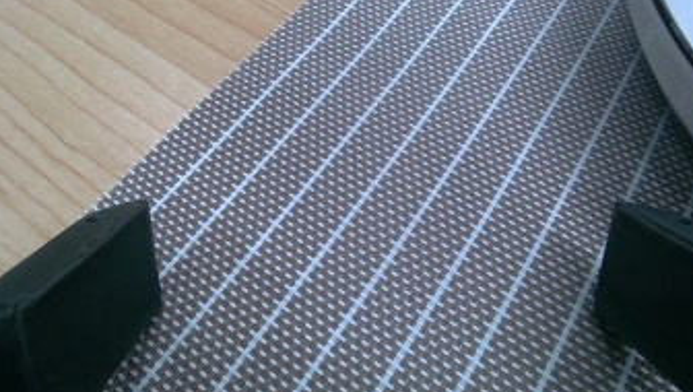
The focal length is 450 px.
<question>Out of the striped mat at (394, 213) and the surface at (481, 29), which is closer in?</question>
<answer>the striped mat at (394, 213)</answer>
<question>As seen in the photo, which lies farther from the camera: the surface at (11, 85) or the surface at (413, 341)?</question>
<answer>the surface at (11, 85)</answer>
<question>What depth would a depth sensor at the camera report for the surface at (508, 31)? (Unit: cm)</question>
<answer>~13.0 centimeters</answer>
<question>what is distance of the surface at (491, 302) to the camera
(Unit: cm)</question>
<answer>~9.5 centimeters</answer>
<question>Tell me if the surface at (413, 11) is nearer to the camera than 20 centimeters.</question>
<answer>yes</answer>
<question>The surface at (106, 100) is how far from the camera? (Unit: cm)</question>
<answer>~11.7 centimeters</answer>
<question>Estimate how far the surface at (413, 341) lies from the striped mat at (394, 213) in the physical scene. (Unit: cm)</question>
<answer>~2.8 centimeters</answer>
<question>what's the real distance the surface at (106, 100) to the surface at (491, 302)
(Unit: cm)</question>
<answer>~10.8 centimeters</answer>
